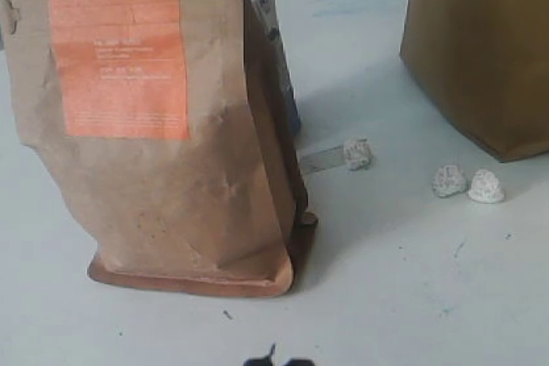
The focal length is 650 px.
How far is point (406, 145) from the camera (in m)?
0.408
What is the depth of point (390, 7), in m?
0.571
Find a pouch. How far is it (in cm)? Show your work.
Location: (156, 119)
Opposite edges: (33, 148), (278, 83)
Size in the image = sqrt((278 - 33)^2 + (148 - 83)^2) = 253 px
Actual size ≈ 11.4 cm
Distance = focal length * actual size / size in the image = 650 * 11.4 / 253 = 29.3 cm
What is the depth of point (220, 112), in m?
0.264
